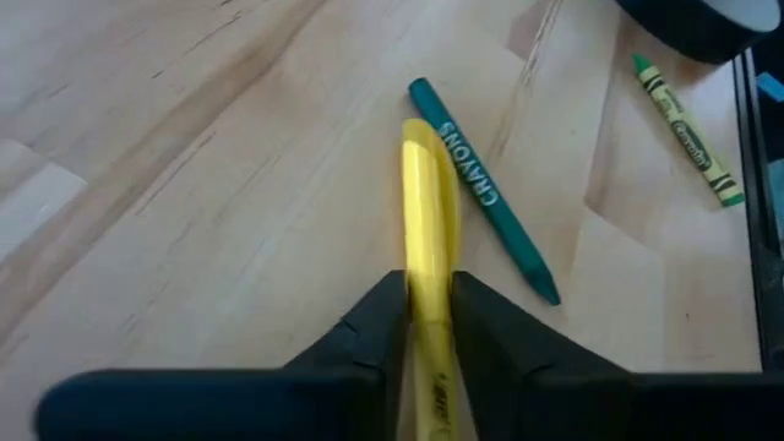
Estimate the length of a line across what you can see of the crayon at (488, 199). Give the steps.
True size ≈ 8.6 cm
Opposite edges: (414, 80), (555, 304)
Size in the image = √((555 − 414)² + (304 − 80)²) = 265 px
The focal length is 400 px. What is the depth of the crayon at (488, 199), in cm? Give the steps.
Depth = focal length × true size / size in the image = 400 × 8.6 / 265 = 13.0 cm
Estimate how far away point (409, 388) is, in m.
0.095
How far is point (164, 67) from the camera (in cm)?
10.6
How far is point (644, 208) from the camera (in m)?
0.161
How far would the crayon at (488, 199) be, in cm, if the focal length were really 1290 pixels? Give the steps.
Depth = focal length × true size / size in the image = 1290 × 8.6 / 265 = 41.9 cm
